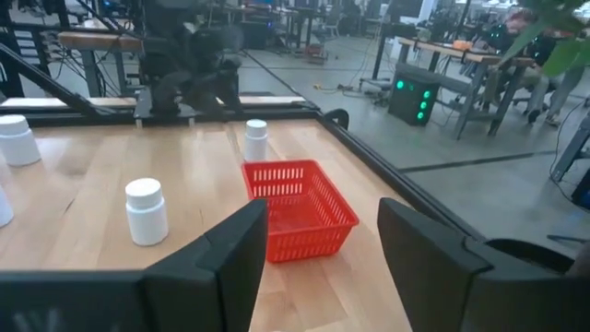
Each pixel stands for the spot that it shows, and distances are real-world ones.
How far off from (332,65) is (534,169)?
3348 millimetres

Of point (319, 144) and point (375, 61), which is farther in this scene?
point (375, 61)

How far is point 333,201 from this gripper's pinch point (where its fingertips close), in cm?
28.0

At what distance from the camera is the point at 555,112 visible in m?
3.678

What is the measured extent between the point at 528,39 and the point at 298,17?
5.067 meters

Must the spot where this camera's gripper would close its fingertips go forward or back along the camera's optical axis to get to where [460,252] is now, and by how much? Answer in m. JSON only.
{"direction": "back", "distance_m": 0.044}

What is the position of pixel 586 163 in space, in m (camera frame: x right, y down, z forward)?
(2.841, -0.022, 2.862)

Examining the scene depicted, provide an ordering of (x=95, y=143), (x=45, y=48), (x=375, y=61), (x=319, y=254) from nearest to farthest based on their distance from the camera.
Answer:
(x=319, y=254), (x=95, y=143), (x=45, y=48), (x=375, y=61)

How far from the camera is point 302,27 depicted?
4.800 meters

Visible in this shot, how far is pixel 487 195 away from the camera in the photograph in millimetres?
2239

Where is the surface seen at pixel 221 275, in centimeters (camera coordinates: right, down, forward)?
(-1.5, 2.2, 6.0)

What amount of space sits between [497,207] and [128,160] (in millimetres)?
2378

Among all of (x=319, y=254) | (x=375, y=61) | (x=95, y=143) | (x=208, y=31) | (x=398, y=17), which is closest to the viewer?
(x=319, y=254)

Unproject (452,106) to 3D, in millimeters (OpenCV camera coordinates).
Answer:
(1867, -706, 3504)

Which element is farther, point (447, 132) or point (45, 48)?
point (447, 132)

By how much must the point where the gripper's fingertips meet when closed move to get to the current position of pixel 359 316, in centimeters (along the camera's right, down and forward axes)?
(5.4, 13.0, 18.2)

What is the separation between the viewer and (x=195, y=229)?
0.379 m

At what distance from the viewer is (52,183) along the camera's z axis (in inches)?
17.03

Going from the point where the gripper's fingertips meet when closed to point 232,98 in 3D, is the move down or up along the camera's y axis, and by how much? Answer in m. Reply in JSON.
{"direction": "up", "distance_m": 0.142}

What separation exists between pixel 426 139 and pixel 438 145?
0.145 meters

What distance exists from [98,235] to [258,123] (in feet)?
0.983

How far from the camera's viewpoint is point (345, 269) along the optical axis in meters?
0.343

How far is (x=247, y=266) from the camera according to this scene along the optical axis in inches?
3.12

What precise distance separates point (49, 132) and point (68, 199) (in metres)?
0.272

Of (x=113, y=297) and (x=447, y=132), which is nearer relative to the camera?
(x=113, y=297)

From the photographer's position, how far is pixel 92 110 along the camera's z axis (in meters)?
0.616

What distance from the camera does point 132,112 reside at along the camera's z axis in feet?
2.141
